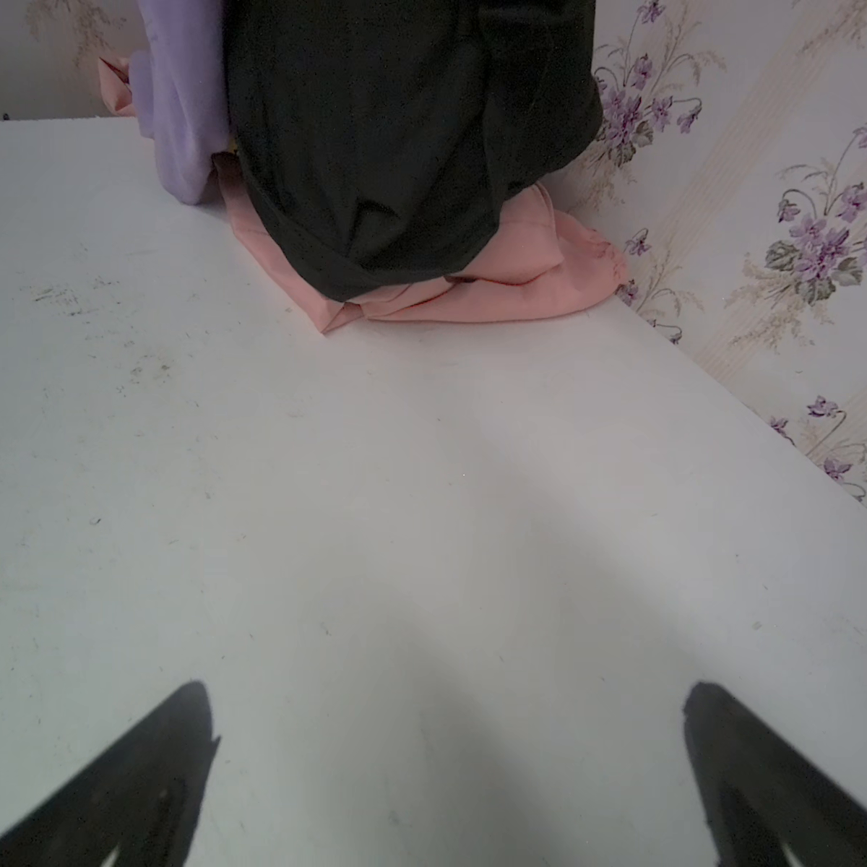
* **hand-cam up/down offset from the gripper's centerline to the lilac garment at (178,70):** Up by 14 cm
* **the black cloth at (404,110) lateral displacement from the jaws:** Left by 2 cm
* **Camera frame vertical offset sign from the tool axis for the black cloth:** Up
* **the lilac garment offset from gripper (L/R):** Left by 17 cm
